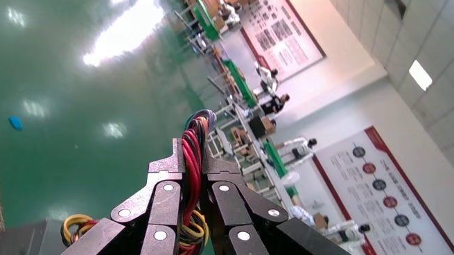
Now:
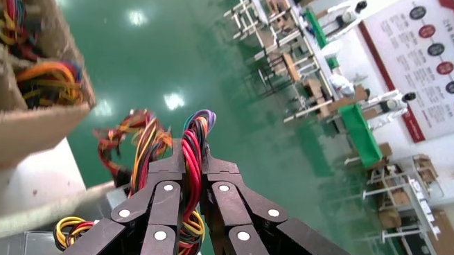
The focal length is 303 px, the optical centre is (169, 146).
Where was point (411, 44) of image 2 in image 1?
[358, 178]
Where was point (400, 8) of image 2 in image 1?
[344, 147]
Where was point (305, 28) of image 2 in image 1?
[265, 160]
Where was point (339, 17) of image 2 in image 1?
[295, 150]
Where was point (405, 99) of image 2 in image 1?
[361, 230]
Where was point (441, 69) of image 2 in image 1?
[387, 203]
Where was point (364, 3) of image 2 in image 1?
[315, 140]
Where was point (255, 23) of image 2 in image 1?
[221, 152]
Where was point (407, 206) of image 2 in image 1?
out of view
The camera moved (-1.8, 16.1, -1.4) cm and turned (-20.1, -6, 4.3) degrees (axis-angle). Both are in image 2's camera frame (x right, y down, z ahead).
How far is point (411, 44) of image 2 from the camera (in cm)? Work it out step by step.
Match in image 1: (358, 178)
Lens distortion: small
With the camera's turn undone = (358, 178) rotated by (20.1, 6, -4.3) degrees = (411, 51)
Parallax in y = 51 - 44 = 7 px, too small to triangulate
Depth by eye ~ 573.4 cm
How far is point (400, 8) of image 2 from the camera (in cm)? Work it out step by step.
Match in image 1: (344, 147)
Lens distortion: small
With the camera's turn undone = (344, 147) rotated by (20.1, 6, -4.3) degrees = (400, 15)
Parallax in y = 15 - 8 = 7 px, too small to triangulate
Depth by eye ~ 572.2 cm
